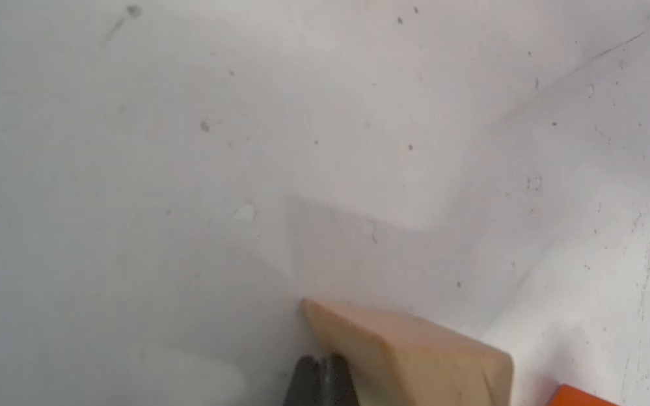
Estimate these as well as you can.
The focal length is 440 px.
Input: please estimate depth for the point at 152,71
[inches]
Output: 3.1 in
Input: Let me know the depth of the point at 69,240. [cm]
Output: 7.5 cm
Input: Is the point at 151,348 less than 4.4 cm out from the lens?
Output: No
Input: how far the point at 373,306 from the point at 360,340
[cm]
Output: 2.6 cm
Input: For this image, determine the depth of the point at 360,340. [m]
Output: 0.090 m
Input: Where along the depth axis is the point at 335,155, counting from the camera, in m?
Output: 0.103 m
